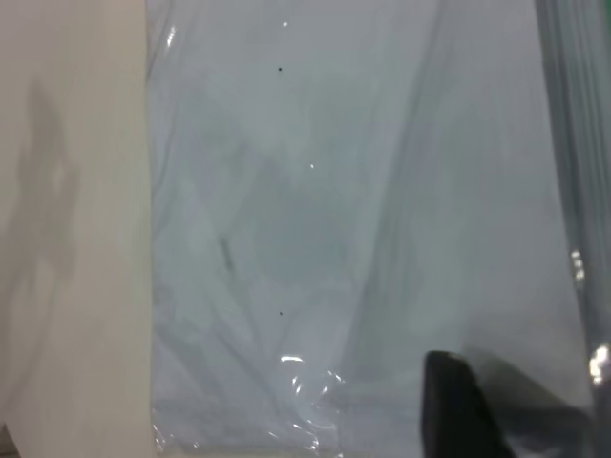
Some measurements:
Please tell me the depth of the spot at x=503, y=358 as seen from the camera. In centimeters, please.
14.5
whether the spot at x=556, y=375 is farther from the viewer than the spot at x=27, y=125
nope
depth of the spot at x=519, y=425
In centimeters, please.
14.0
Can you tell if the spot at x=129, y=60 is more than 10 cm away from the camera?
yep
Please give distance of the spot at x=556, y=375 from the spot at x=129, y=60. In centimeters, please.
25.5
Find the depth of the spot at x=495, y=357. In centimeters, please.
14.6
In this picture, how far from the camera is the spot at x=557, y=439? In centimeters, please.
13.4
